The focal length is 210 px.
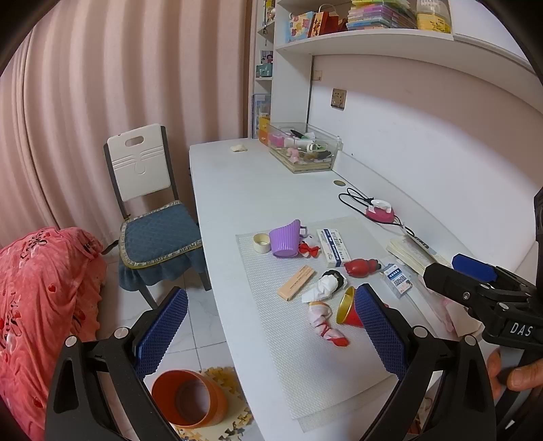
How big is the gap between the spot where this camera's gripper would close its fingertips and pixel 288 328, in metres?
0.24

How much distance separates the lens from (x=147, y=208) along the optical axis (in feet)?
4.21

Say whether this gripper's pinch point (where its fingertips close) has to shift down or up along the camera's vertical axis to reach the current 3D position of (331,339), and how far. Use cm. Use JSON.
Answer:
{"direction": "down", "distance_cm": 13.8}

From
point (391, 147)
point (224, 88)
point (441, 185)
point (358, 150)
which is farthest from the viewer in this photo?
point (224, 88)

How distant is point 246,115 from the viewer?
3.829 ft

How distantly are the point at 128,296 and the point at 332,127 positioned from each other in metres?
1.51

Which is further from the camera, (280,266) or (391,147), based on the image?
(391,147)

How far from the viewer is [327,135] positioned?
825mm

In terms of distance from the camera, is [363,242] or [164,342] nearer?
[164,342]

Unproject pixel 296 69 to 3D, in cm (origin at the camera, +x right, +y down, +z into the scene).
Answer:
(13.0, -77.7, 75.7)

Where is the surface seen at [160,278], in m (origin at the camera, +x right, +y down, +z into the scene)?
(-0.550, 0.227, 0.934)

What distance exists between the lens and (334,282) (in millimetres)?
367

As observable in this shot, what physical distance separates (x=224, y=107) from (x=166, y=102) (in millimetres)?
365

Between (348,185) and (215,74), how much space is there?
1.00 metres

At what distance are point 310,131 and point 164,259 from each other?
93.9 cm

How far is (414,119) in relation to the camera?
43.6 centimetres

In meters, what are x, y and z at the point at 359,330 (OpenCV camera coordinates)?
(0.165, 0.176, 0.326)

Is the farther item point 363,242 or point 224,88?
point 224,88

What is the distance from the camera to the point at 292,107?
0.89m

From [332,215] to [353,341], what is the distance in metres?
0.38

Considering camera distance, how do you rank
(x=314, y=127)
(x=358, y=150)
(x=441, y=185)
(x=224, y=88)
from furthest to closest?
(x=224, y=88) > (x=314, y=127) > (x=358, y=150) > (x=441, y=185)

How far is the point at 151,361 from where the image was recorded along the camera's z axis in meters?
0.07

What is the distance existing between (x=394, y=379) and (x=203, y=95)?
145.6 cm

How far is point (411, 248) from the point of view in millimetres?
454

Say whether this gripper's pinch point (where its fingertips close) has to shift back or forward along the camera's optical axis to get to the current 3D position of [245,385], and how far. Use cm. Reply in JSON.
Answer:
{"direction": "forward", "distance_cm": 12.4}

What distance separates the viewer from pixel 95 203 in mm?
1110

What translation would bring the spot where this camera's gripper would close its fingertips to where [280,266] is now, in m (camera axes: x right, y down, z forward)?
(0.025, 0.035, 0.311)
